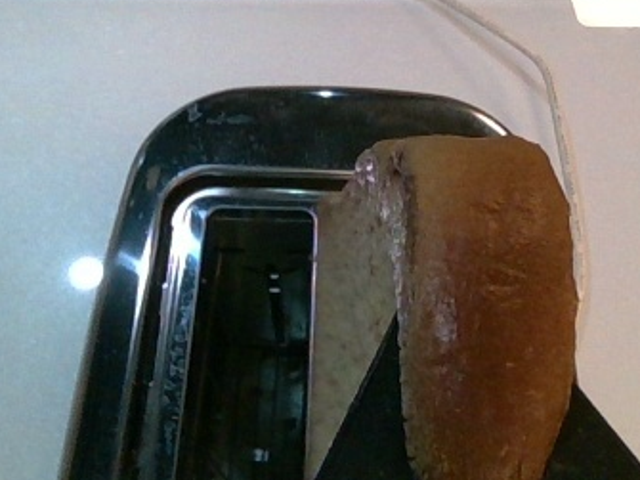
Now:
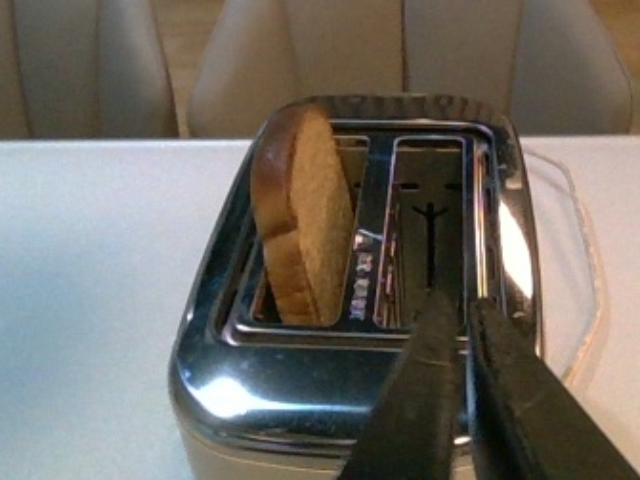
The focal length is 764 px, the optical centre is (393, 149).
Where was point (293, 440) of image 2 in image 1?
out of view
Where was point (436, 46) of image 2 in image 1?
out of view
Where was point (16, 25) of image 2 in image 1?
out of view
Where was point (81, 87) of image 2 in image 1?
out of view
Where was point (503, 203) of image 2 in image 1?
hidden
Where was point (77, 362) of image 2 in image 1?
out of view
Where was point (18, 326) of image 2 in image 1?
out of view
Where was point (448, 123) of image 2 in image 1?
hidden
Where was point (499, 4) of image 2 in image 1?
out of view
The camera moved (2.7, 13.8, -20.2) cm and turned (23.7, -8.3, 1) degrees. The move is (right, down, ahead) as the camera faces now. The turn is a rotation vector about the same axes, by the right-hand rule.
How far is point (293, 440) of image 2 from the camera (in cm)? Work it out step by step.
Same point in image 1: out of view, so can't triangulate
Depth by eye ≈ 27.2 cm
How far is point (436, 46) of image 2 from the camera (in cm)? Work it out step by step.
Same point in image 1: out of view, so can't triangulate
Depth by eye ≈ 94.0 cm
